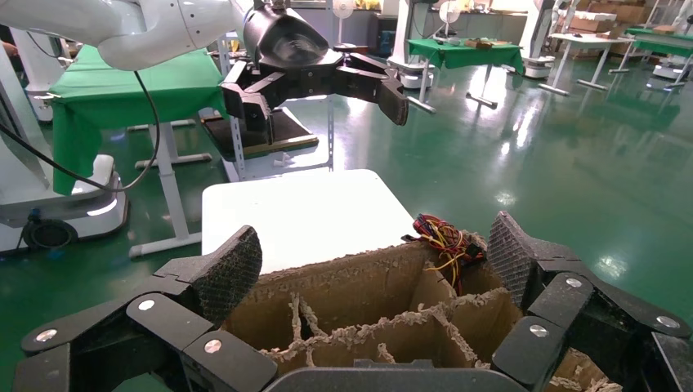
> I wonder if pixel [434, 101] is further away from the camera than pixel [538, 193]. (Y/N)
Y
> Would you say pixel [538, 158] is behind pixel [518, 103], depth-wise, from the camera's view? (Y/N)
N
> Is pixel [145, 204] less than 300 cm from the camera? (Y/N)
Y
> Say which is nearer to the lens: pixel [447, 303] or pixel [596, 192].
pixel [447, 303]
